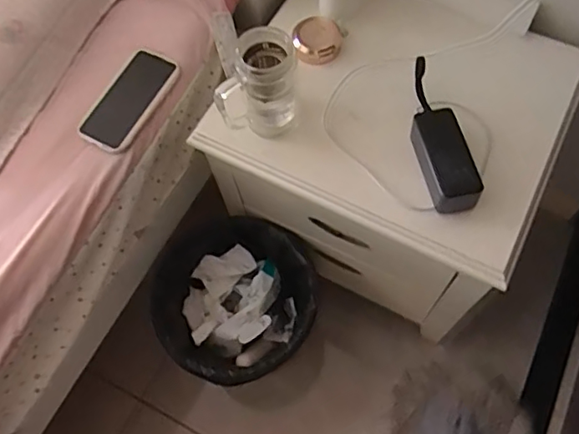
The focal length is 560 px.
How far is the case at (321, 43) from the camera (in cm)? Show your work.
Opposite edges: (291, 37), (344, 37)
Actual size across the view ≈ 7.8 cm
Size in the image = 344 - 291 = 53 px
Depth = focal length · actual size / size in the image = 560 · 7.8 / 53 = 82.4 cm
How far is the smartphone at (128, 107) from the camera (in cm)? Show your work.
Opposite edges: (163, 55), (96, 145)
Actual size across the view ≈ 15.7 cm
Size in the image = √((163 - 96)² + (145 - 55)²) = 112 px
Depth = focal length · actual size / size in the image = 560 · 15.7 / 112 = 78.5 cm
